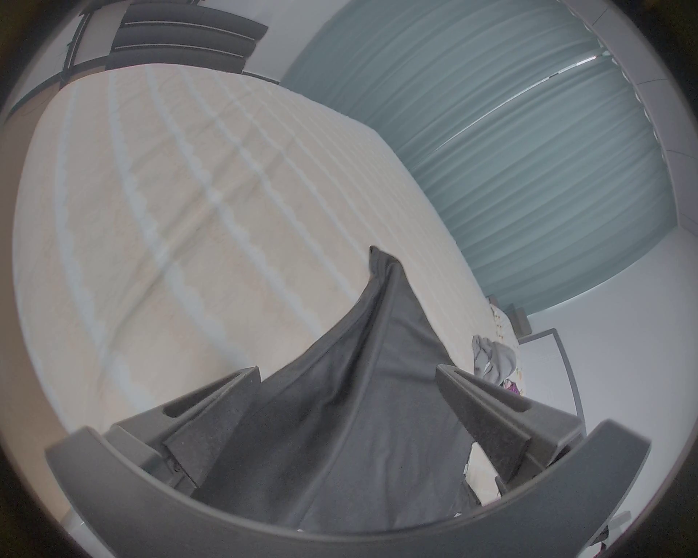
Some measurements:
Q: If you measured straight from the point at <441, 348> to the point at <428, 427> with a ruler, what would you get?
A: 16.2 cm
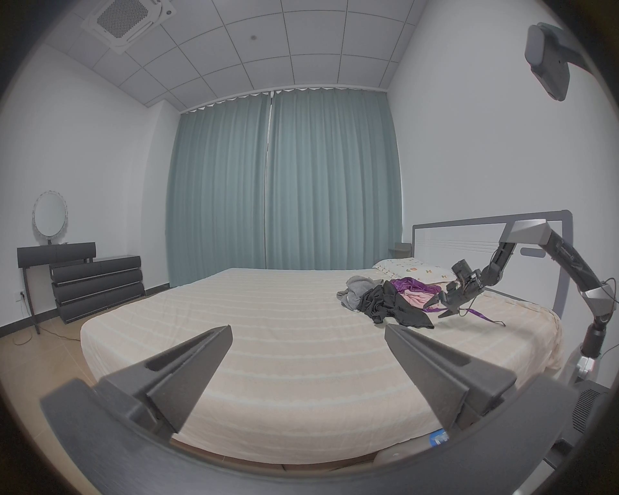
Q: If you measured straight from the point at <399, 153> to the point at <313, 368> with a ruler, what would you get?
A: 237.5 cm
